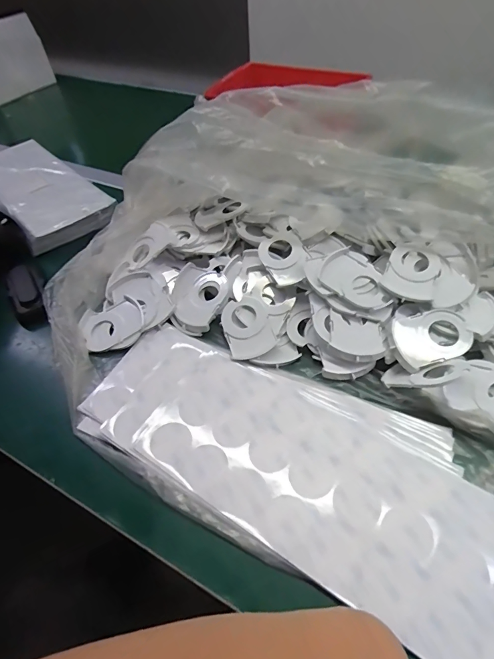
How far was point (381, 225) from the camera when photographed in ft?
1.462

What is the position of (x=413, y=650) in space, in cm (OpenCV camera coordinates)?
(11.5, 22.2, 26.0)

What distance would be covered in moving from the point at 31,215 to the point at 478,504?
0.708 metres

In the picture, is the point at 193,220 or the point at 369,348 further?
the point at 193,220

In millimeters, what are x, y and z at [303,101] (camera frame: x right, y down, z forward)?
(67, -271, 446)

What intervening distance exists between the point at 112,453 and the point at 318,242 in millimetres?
333

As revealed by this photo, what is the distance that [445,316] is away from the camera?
39.5 cm

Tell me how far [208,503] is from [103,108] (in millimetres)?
1224

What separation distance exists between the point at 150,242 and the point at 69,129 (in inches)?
37.87

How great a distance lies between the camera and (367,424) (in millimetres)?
371

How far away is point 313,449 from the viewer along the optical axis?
354 millimetres

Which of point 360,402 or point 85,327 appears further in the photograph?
point 85,327

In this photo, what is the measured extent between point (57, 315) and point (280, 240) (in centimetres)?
28.8

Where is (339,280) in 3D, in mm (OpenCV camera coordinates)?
(103, -55, 421)

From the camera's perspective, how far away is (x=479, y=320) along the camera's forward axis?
39.1 centimetres

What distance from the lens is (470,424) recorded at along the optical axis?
350 millimetres

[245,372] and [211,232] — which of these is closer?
[245,372]

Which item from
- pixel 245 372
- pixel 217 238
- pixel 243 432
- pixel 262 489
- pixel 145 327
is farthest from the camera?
pixel 217 238

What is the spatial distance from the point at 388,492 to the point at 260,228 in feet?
1.134

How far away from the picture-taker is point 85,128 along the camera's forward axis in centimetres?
120.5

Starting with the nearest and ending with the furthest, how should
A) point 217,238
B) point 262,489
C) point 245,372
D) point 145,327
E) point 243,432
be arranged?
point 262,489, point 243,432, point 245,372, point 145,327, point 217,238

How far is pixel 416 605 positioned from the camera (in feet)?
0.904

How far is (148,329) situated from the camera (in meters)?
0.465
